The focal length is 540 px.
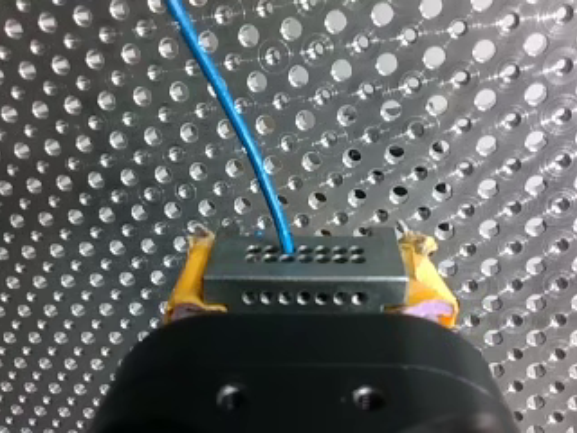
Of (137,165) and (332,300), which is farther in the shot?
(137,165)

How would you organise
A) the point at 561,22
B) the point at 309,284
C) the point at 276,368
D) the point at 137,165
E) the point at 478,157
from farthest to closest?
the point at 137,165
the point at 478,157
the point at 561,22
the point at 309,284
the point at 276,368

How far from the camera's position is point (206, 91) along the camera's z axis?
0.862ft

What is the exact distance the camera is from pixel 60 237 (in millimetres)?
321

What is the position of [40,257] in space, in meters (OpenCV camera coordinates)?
(-0.148, 0.024, 0.330)

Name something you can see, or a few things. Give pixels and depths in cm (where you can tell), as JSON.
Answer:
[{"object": "connector", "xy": [302, 264], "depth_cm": 11.7}, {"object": "blue cable", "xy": [246, 138]}, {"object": "bench", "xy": [509, 136], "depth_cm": 23.4}]

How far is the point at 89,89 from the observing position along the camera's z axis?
28.1 cm

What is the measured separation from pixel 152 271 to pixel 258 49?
5.52 inches

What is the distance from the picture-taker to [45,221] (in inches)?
12.69

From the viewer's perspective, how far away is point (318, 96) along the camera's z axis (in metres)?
0.249

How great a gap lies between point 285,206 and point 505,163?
0.106 metres

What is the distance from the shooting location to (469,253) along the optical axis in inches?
10.32

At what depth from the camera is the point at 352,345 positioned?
0.080 m

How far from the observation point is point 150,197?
295 millimetres

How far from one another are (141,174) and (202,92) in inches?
2.29

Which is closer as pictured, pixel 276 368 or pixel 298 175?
pixel 276 368

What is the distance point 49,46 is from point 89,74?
2.4cm

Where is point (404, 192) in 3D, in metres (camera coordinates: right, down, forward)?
(0.056, -0.012, 0.260)
